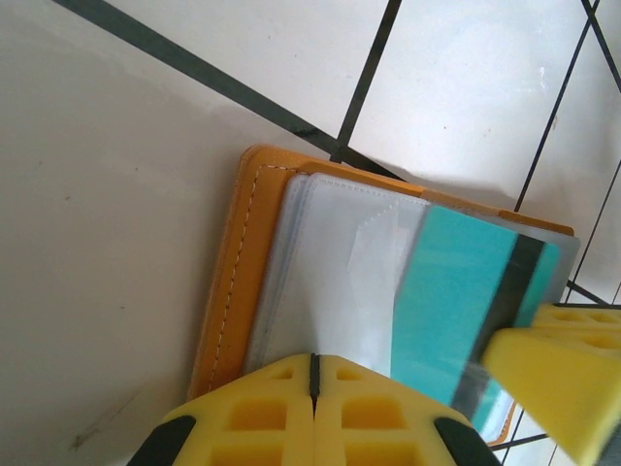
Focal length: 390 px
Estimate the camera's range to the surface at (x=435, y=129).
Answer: The depth of the surface at (x=435, y=129) is 11.4 centimeters.
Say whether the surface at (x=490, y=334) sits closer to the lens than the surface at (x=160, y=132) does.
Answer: no
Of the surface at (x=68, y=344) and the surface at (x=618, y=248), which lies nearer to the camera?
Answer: Comparing the surface at (x=68, y=344) with the surface at (x=618, y=248), the nearer to the camera is the surface at (x=68, y=344).
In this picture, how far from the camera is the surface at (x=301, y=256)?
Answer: The photo places the surface at (x=301, y=256) at a depth of 8.3 centimeters.
